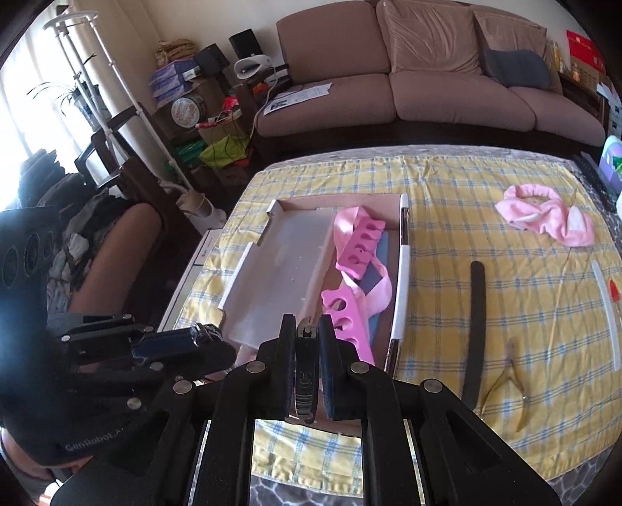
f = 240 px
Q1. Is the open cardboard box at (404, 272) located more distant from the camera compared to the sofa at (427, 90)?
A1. no

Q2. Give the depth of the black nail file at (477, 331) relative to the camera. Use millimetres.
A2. approx. 191 mm

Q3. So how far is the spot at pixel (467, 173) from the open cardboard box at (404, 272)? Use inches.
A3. approx. 10.9 in

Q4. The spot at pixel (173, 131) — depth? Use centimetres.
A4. approx. 137.0 cm

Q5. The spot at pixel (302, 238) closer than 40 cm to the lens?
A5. yes

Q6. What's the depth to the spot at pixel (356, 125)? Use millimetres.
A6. approx. 825 mm

